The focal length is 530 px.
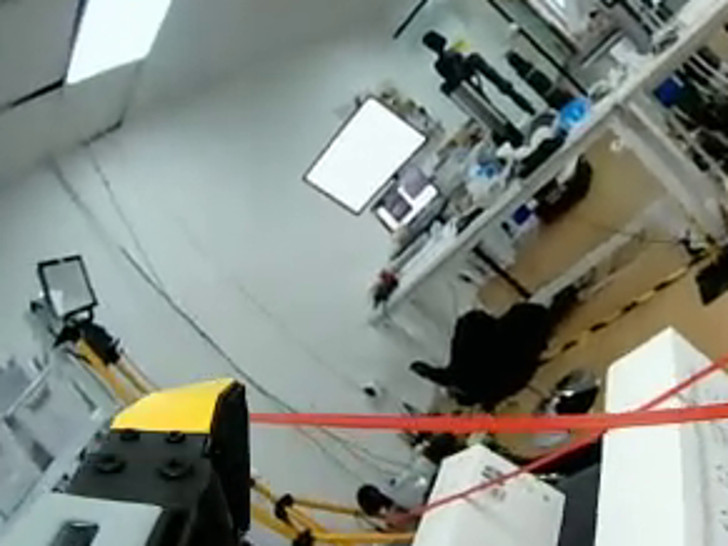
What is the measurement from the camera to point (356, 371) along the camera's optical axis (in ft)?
10.227

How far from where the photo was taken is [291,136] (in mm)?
3961

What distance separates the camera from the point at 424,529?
432mm

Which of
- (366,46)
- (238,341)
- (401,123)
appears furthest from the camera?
(366,46)

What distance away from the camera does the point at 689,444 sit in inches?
9.67

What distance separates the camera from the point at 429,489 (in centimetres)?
204.7

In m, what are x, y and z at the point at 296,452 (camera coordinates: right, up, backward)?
(-0.397, -0.918, -2.627)

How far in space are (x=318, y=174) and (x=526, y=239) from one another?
6.705ft

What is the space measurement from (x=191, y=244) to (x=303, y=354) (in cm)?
88.9

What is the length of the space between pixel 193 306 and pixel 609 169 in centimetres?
292.4

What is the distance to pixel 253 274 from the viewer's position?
3.129m

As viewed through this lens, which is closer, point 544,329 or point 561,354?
point 544,329

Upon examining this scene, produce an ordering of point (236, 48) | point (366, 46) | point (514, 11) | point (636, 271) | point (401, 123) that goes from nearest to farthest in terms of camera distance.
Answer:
point (636, 271), point (401, 123), point (236, 48), point (514, 11), point (366, 46)

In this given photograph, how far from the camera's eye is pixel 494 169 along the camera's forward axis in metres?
1.982

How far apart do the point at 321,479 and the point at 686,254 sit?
2.065 metres

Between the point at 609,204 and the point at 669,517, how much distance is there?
10.405 feet

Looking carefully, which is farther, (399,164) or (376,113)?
(399,164)

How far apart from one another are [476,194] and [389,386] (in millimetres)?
1563

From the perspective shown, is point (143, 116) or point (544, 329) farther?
point (143, 116)

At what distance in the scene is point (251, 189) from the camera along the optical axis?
11.380 ft

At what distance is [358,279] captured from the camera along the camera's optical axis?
354.5 centimetres

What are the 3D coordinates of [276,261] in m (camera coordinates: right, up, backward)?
(-0.549, 0.054, -3.271)

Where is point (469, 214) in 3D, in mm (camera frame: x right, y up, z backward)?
(433, 242, -2136)
